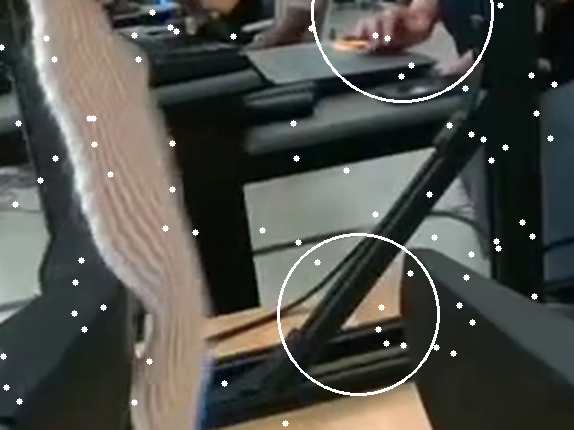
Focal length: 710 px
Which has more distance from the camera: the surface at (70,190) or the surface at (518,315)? The surface at (70,190)
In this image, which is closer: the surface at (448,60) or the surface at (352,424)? The surface at (352,424)
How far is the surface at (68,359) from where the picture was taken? 7.0 centimetres
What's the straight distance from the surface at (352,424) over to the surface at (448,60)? 63.9 centimetres
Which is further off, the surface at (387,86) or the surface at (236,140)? The surface at (387,86)
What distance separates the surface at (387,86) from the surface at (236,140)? 27.1 centimetres
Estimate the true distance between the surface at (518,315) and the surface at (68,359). 5.0 centimetres
